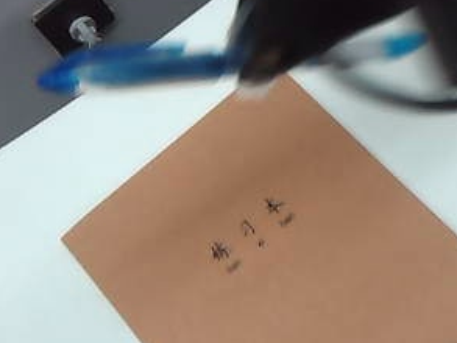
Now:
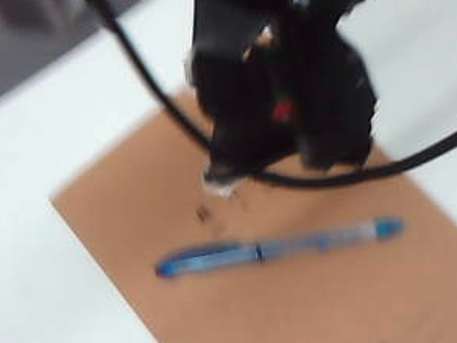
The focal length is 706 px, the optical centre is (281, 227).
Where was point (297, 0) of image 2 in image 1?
moved
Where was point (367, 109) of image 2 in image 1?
moved
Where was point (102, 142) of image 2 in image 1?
[112, 177]
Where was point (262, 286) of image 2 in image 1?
[279, 322]
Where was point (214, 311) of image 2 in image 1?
out of view
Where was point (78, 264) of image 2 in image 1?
[90, 302]
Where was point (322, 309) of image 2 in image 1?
out of view
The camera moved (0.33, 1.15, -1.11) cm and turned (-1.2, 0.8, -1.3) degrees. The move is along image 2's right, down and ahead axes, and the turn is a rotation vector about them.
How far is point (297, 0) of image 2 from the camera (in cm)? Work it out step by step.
Same point in image 1: it moved, so can't triangulate
Estimated depth ≈ 23.5 cm
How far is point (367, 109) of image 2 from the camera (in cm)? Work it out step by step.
Same point in image 1: it moved, so can't triangulate
Estimated depth ≈ 25.0 cm
